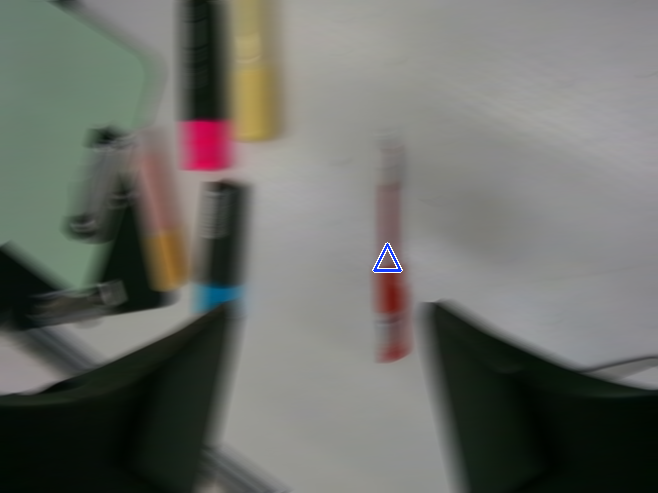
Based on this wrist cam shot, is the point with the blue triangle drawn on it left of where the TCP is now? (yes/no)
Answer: no
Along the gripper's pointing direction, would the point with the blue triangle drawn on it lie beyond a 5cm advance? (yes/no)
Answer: yes
